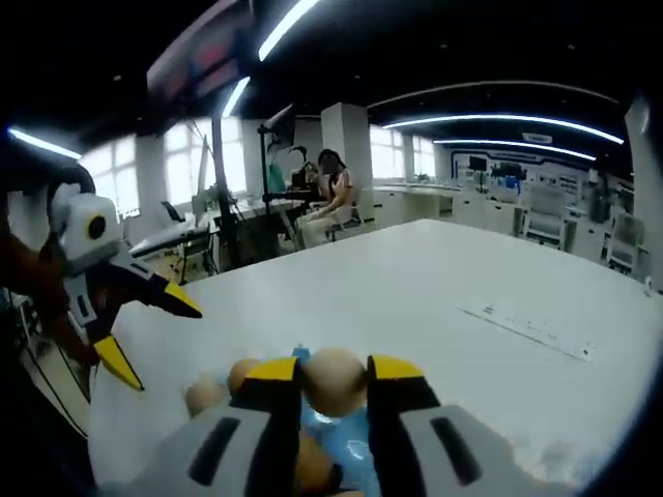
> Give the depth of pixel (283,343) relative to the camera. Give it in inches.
approx. 10.5 in
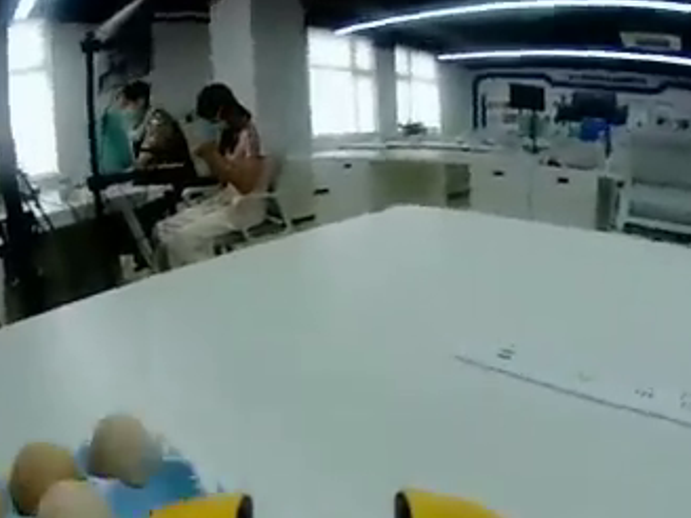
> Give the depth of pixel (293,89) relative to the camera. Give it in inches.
approx. 169.7 in
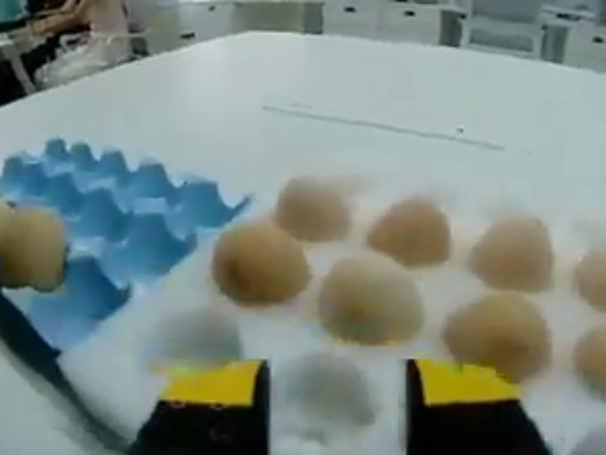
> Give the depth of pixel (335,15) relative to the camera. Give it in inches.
approx. 99.7 in
